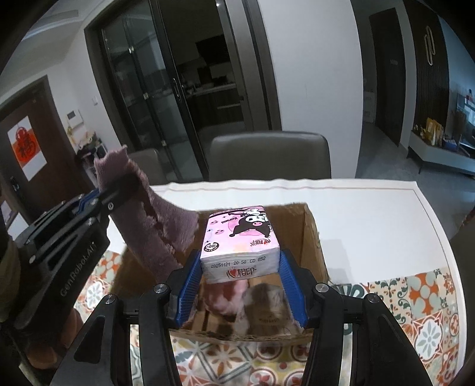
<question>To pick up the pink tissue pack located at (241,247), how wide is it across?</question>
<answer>approx. 4.9 cm</answer>
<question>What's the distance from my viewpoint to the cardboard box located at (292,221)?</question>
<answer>approx. 21.8 cm</answer>
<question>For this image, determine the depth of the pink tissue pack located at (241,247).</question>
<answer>approx. 11.1 cm</answer>
